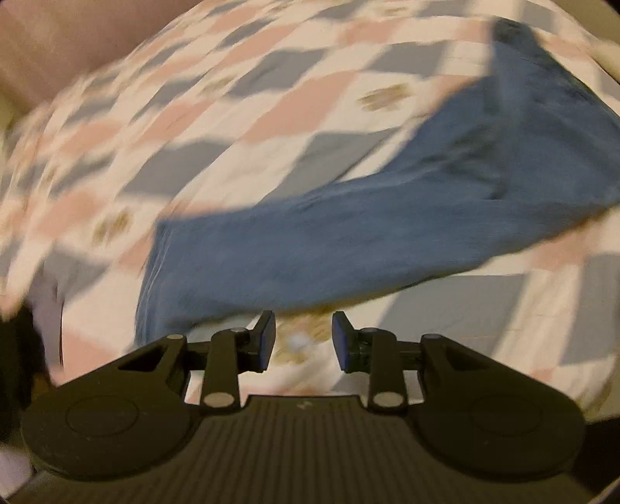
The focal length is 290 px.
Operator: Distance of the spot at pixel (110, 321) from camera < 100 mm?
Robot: Nope
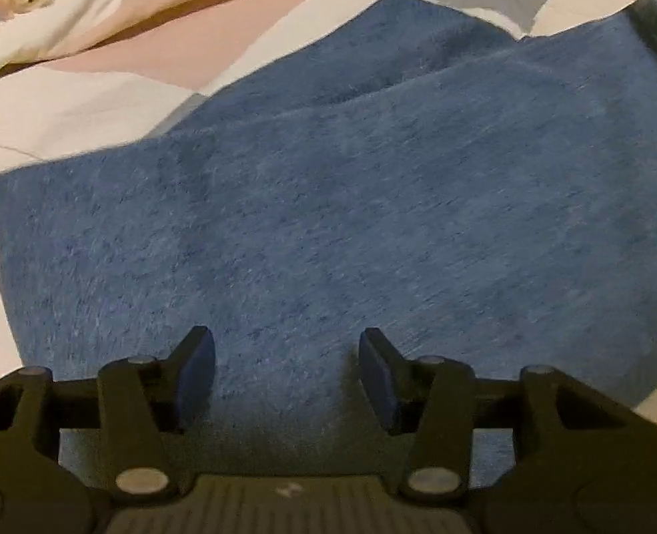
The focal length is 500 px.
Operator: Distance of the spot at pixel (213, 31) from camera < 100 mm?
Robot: Nope
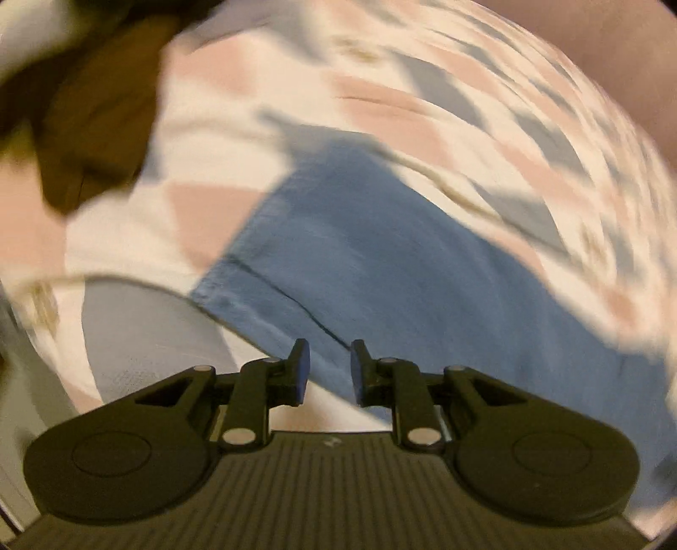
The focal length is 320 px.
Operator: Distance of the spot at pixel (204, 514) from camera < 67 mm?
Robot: Yep
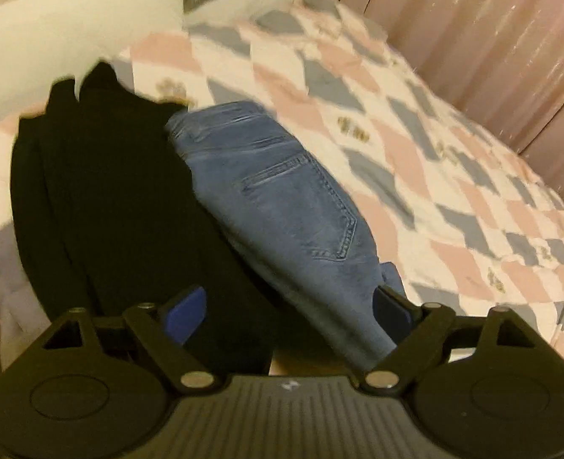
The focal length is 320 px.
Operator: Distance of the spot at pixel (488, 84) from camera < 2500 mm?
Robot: Yep
